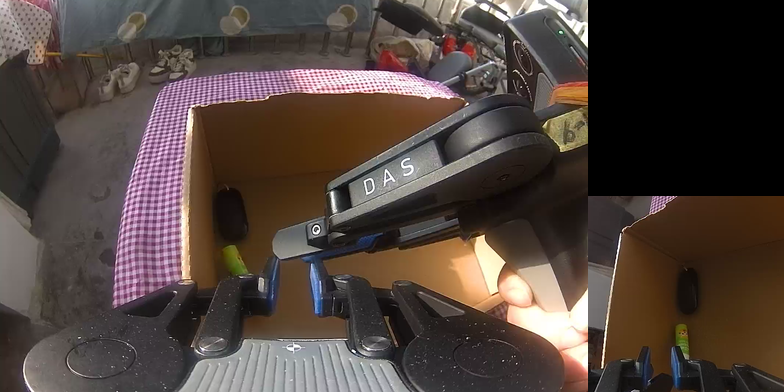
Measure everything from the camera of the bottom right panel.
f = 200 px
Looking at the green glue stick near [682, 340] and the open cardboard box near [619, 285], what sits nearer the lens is the open cardboard box.
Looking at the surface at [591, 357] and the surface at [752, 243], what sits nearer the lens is the surface at [752, 243].
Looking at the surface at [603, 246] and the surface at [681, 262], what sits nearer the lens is the surface at [681, 262].
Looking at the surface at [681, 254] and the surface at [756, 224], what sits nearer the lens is the surface at [756, 224].
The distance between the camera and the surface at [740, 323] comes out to 0.22 m.
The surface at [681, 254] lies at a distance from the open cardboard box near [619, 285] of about 0.09 m.
